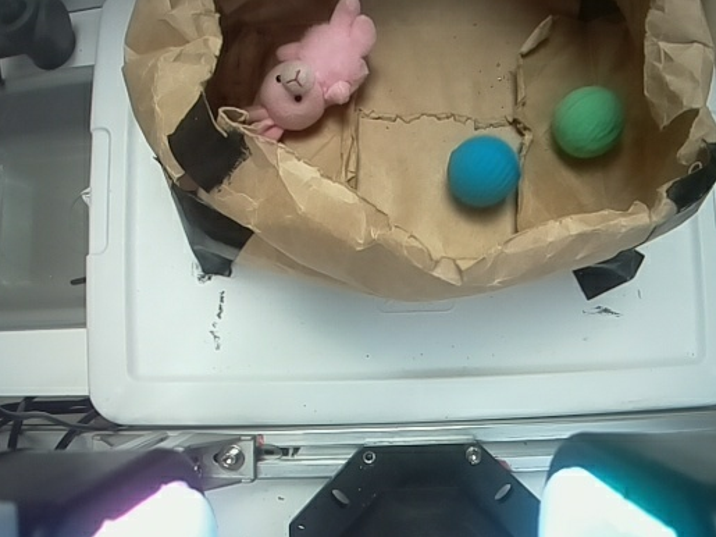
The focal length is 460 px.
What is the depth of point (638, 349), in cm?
27.9
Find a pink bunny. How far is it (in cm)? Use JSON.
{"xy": [312, 73], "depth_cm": 25.9}
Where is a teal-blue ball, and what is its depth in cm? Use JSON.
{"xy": [483, 170], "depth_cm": 26.4}
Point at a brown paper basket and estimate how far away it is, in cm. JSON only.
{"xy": [398, 246], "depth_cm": 15.8}
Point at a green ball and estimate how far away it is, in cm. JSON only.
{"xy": [588, 121], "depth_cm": 25.6}
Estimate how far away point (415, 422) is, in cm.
27.9
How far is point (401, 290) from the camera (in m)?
0.178
